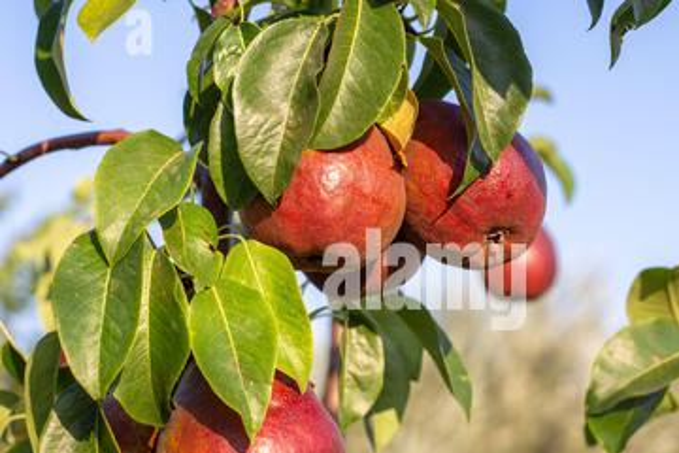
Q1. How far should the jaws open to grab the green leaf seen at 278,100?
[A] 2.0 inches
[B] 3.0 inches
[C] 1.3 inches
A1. C

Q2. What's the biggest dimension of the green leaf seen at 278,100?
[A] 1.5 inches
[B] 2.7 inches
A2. B

